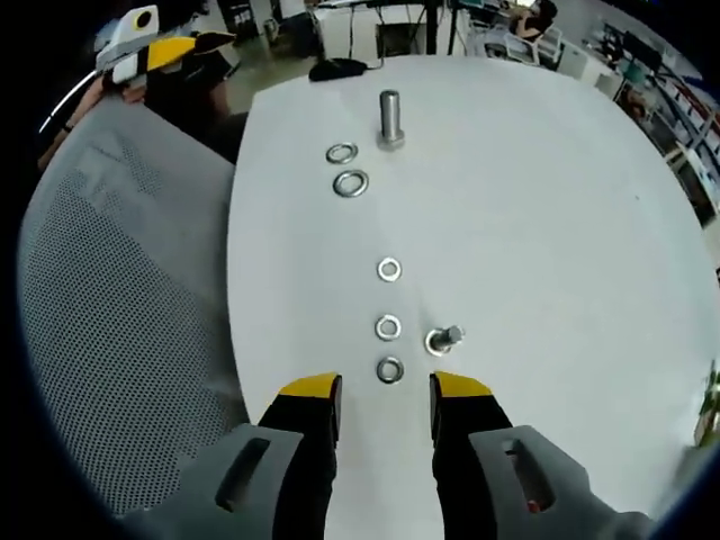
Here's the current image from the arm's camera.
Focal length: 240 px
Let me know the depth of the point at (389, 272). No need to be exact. 18 centimetres
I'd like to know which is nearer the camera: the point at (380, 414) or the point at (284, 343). the point at (380, 414)
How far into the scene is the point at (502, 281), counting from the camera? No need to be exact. 17 centimetres
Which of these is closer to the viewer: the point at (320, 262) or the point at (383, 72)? the point at (320, 262)
